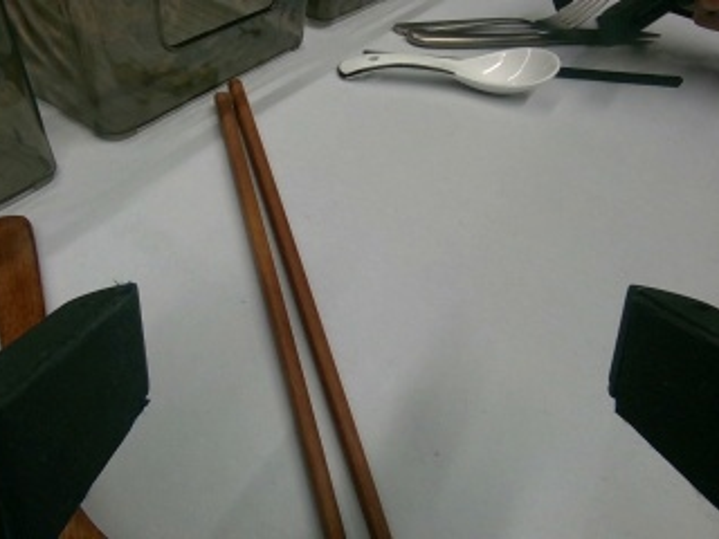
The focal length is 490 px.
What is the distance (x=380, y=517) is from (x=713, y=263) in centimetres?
20.6

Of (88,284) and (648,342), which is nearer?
(648,342)

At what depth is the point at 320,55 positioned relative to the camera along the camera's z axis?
0.301 metres

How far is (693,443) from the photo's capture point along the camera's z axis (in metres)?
0.076

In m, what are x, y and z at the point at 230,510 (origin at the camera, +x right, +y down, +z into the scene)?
(-0.035, 0.065, 0.129)

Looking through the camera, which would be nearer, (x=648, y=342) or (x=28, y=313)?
(x=648, y=342)

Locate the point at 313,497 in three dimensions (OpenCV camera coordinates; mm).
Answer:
(-13, 64, 135)

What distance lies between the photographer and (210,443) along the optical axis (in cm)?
13.9

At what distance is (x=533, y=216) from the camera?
237 mm

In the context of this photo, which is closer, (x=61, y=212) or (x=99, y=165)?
(x=61, y=212)

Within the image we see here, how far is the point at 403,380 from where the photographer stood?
0.165m

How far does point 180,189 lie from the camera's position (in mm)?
202

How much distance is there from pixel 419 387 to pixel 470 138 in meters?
0.160

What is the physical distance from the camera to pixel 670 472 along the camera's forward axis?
0.162m

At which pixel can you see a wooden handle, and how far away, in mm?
[14,275], 154 mm

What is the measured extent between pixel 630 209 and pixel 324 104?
0.553 ft

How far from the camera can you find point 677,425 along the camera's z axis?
79 mm
